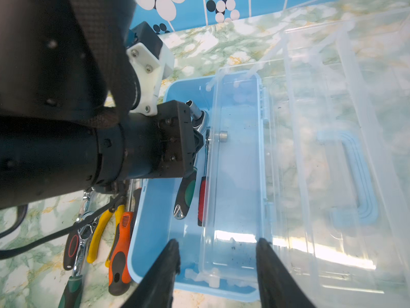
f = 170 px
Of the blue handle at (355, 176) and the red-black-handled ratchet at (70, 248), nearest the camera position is the blue handle.
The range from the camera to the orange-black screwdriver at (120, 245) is 264mm.
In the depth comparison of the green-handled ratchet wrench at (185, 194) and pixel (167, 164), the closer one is pixel (167, 164).
